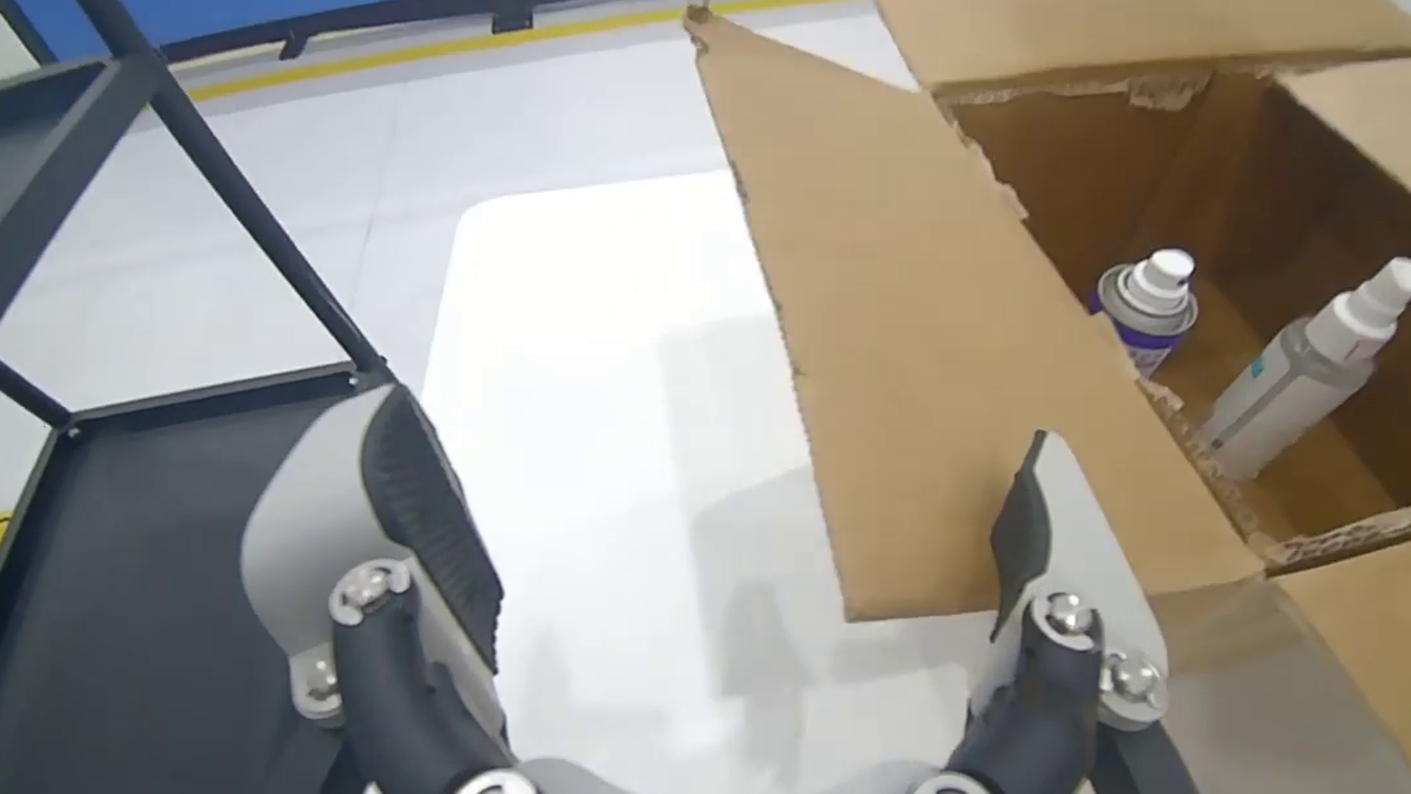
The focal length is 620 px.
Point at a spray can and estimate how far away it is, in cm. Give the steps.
Position in the image: (1146, 298)
Opposite edges: (1129, 263), (1184, 339)
Apparent size = √((1184 − 1129)² + (339 − 263)²) = 94 px
Real size ≈ 4.1 cm
Depth = focal length × real size ÷ apparent size = 620 × 4.1 ÷ 94 = 27.0 cm
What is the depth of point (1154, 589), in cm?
13.5
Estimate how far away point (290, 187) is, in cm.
155.8
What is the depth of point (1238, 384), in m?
0.29
